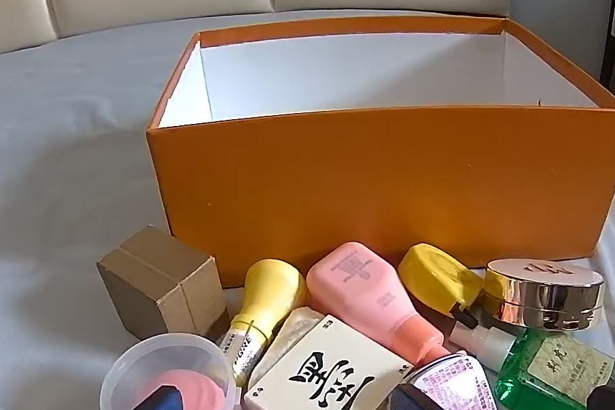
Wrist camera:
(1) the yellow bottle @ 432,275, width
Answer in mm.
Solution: approx. 49mm
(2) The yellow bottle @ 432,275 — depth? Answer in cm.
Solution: approx. 28.4cm
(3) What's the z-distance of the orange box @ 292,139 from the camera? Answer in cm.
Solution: approx. 26.6cm
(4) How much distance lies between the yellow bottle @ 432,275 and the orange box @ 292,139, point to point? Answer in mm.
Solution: approx. 110mm
